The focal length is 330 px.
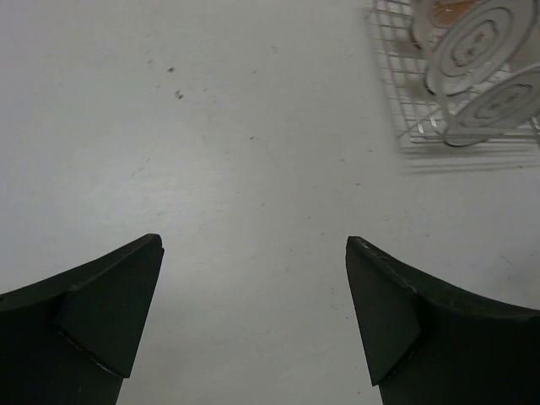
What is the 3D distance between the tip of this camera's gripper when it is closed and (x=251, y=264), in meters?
0.262

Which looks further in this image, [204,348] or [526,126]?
[526,126]

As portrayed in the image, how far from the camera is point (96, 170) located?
1.200ft

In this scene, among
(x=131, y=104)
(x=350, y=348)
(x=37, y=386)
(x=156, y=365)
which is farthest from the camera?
(x=350, y=348)

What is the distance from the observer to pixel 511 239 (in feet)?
1.958

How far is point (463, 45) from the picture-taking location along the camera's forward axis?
519 mm

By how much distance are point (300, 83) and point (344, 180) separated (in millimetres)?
161

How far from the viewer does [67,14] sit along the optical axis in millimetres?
393

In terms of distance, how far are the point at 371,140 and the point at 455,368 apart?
0.497 m

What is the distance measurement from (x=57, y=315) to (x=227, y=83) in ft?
1.379

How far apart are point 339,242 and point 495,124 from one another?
1.093ft

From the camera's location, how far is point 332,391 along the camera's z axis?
407 millimetres

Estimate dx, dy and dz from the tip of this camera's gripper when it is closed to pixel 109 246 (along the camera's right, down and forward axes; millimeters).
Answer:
(-160, 27, 203)

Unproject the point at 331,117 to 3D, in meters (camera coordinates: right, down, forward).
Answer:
(0.103, -0.134, 0.504)

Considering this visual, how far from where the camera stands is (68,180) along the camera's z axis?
0.353 meters

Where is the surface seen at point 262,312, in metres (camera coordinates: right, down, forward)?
(-0.001, 0.128, 0.397)

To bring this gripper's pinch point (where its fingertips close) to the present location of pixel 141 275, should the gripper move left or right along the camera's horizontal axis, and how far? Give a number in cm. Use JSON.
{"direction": "left", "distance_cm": 4.2}

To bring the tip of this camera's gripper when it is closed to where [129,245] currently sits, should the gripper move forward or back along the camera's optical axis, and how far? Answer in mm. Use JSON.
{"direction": "back", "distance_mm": 22}

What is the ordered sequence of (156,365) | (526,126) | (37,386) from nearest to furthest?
(37,386) < (156,365) < (526,126)

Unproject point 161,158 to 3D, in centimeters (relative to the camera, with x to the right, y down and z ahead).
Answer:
(-12.2, -5.7, 39.5)

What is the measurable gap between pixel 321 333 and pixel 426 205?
0.910 ft

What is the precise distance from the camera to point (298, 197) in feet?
1.478

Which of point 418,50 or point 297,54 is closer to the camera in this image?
point 297,54

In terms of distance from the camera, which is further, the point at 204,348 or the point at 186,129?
the point at 186,129

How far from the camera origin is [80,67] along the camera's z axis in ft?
1.261

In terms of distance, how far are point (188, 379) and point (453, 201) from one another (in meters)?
0.495

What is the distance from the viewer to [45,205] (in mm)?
340
